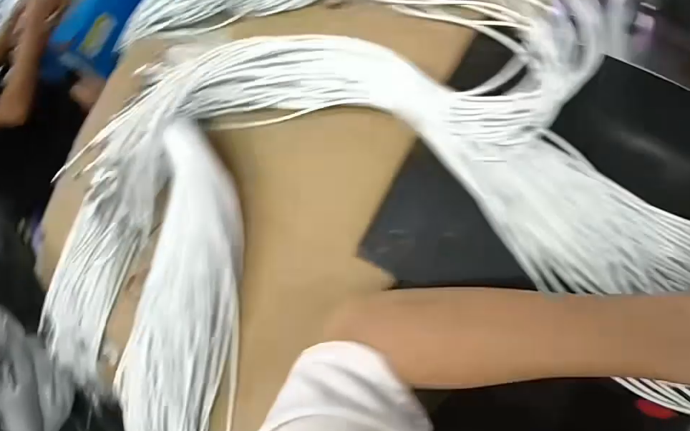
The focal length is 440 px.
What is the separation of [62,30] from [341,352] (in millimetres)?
1002

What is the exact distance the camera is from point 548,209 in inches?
11.47

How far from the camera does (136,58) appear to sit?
0.62m

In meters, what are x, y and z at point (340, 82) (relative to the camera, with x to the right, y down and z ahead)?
(-0.006, -0.121, 0.392)

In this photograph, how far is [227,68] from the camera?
1.403 ft

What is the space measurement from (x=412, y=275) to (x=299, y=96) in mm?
203

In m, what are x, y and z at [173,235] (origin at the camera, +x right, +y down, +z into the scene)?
(-0.179, 0.021, 0.433)

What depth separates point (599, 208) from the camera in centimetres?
27.6

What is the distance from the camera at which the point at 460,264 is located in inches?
14.52

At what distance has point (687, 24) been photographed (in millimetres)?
292

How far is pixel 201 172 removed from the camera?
0.44 meters

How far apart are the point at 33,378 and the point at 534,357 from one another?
2.25 metres

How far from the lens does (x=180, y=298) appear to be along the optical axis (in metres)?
0.42

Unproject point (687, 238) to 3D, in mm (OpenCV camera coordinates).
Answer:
(249, 18, 251)

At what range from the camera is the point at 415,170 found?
0.37 m

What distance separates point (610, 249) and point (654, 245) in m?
0.04
